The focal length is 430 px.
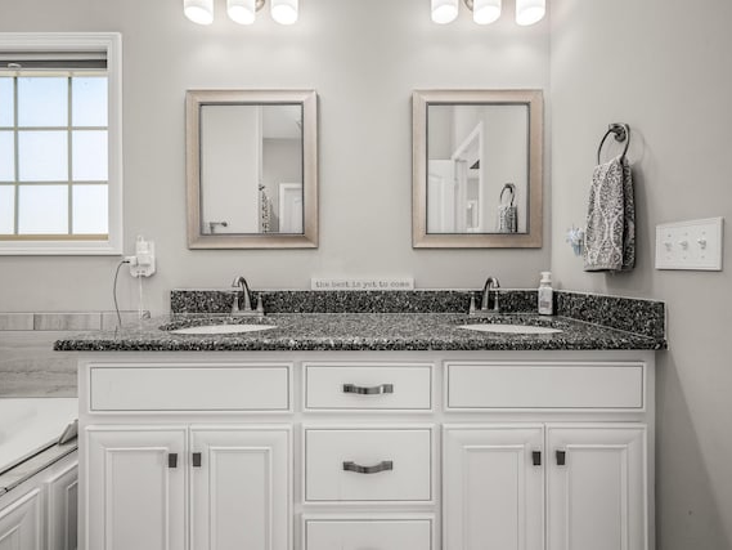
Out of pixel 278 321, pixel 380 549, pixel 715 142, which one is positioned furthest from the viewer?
pixel 278 321

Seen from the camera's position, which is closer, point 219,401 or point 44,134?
point 219,401

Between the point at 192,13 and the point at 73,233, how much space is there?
103 cm

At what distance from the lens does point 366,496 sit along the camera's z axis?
1132 mm

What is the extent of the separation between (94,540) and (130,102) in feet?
5.05

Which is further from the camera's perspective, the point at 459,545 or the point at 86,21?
the point at 86,21

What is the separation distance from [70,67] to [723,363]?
95.8 inches

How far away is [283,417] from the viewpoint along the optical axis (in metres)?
1.14

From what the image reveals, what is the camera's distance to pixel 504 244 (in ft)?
5.76

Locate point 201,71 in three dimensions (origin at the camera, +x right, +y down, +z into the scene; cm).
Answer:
(-67, -83, 174)

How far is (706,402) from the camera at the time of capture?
3.29ft

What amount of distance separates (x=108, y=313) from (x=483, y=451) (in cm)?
153

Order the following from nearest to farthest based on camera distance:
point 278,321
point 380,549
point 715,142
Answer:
point 715,142
point 380,549
point 278,321

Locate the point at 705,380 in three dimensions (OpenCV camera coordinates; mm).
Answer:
(798, 248, 1002)

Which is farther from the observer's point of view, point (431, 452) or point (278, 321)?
point (278, 321)

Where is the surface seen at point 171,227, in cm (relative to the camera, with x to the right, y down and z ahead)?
(-79, -19, 175)

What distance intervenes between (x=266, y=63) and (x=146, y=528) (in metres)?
1.65

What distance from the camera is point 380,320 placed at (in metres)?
1.54

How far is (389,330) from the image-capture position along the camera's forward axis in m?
1.26

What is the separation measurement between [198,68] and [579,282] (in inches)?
67.2

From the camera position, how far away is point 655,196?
1.17m

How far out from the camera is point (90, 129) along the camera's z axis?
1.83 m

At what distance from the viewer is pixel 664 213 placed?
114 cm
